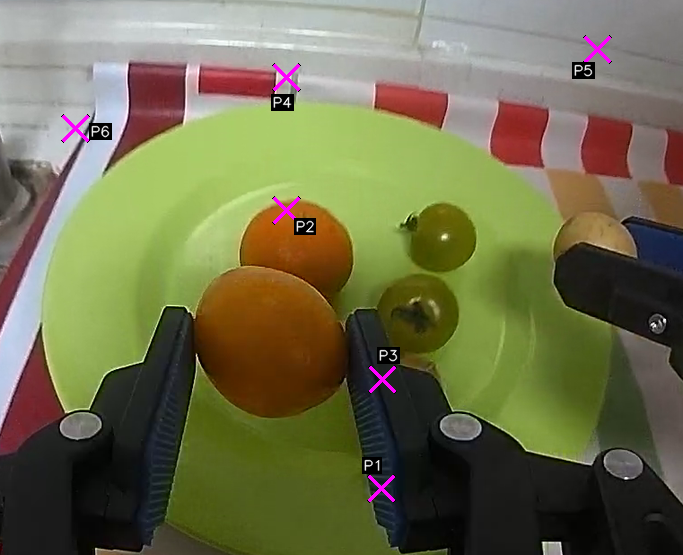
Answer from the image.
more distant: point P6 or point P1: point P6
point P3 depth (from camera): 0.098 m
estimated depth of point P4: 0.276 m
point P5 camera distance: 0.294 m
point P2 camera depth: 0.196 m
